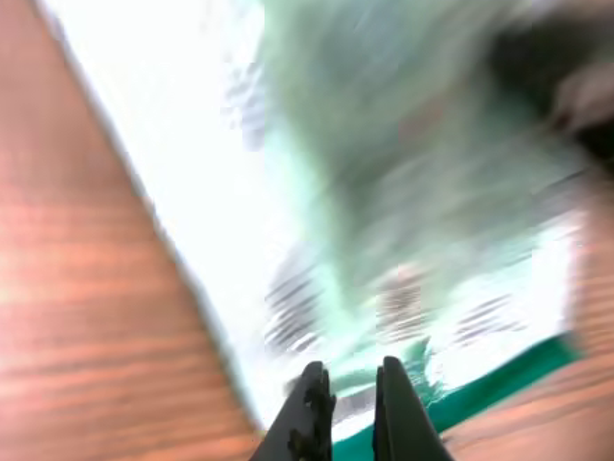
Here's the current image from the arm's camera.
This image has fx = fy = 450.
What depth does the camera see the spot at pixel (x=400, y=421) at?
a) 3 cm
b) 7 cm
b)
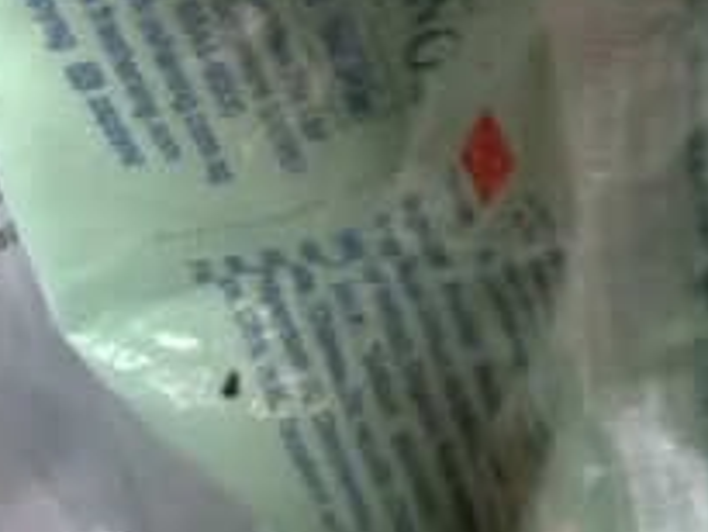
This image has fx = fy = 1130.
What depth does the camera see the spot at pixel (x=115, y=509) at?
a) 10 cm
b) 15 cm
a)
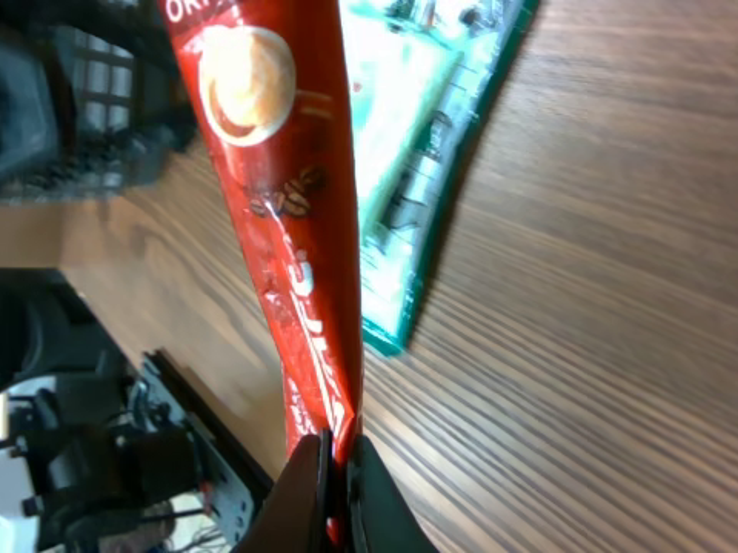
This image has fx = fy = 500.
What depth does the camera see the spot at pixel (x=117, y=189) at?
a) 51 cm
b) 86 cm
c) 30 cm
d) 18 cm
a)
